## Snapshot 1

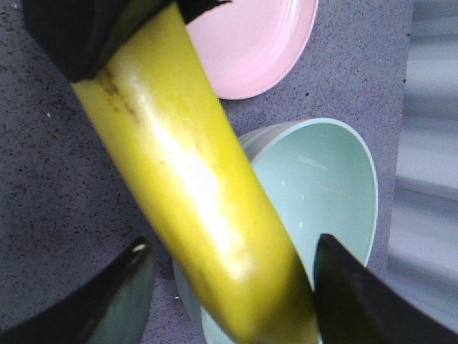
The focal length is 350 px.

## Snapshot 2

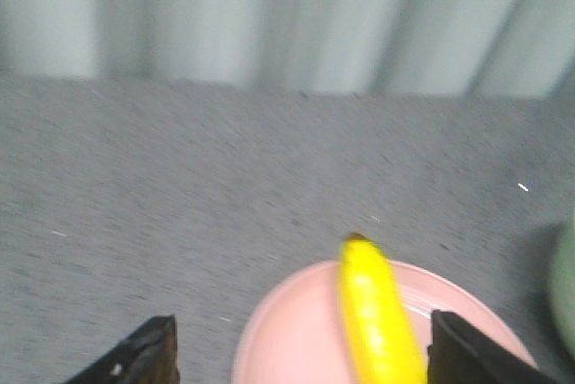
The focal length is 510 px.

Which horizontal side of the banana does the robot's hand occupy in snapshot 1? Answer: right
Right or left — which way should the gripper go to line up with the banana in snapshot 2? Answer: right
